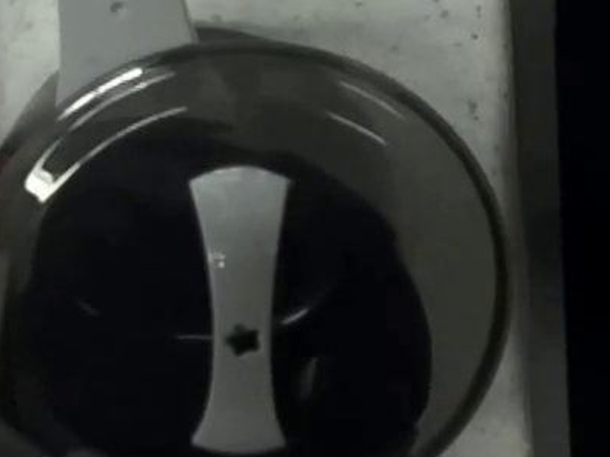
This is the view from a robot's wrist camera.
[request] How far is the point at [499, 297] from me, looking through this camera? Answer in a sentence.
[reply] The distance between the lens and the point at [499, 297] is 0.243 meters.
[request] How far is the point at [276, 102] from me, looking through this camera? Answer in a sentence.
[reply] The distance between the lens and the point at [276, 102] is 0.214 meters.
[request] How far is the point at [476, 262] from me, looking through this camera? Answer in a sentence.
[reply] The distance between the lens and the point at [476, 262] is 0.238 meters.
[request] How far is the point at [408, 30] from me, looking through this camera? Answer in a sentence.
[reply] The distance between the lens and the point at [408, 30] is 0.291 meters.
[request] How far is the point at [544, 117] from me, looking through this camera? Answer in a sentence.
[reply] The distance between the lens and the point at [544, 117] is 0.302 meters.
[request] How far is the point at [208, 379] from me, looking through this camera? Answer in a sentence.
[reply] The distance between the lens and the point at [208, 379] is 0.230 meters.
